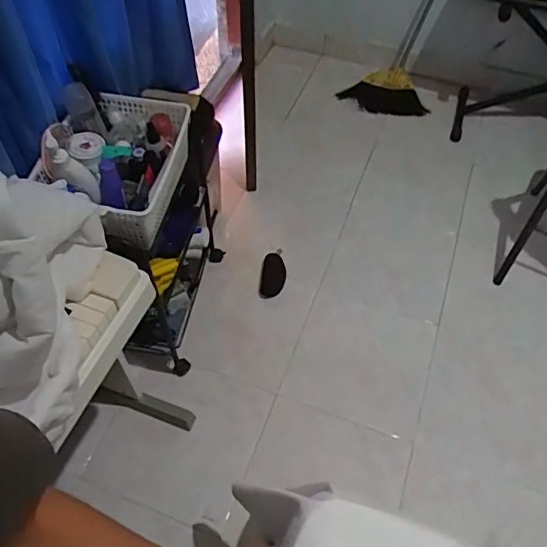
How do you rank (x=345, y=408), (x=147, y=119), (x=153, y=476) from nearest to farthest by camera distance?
1. (x=147, y=119)
2. (x=153, y=476)
3. (x=345, y=408)

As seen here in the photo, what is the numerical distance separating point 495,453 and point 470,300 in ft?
1.82

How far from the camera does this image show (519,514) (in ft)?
4.12

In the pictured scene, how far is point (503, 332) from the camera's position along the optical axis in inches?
68.23

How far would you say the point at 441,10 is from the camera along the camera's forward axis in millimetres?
1973

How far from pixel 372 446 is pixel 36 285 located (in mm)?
1137

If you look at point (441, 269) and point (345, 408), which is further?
point (441, 269)

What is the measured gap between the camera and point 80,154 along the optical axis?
1.06m

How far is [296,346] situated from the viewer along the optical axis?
154.0cm

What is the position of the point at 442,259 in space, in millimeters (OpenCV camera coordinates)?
(564, -45, 1679)

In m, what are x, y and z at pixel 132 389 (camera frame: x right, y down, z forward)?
(-0.374, 0.308, 1.336)

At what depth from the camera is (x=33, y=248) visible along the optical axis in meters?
0.48

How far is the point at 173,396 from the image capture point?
4.572 ft

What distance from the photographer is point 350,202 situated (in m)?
1.91

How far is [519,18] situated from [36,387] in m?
2.07

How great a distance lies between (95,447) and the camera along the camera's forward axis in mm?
1318

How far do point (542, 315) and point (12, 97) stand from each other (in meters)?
1.65

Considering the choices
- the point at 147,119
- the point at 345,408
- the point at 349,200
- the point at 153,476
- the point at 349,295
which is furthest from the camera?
the point at 349,200

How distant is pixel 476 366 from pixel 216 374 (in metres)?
0.93

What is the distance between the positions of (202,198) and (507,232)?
1.01 m

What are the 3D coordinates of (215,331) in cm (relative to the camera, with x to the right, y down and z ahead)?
(-17.5, 17.7, 152.3)

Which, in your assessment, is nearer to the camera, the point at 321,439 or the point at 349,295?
the point at 321,439

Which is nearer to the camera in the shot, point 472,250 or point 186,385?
point 186,385
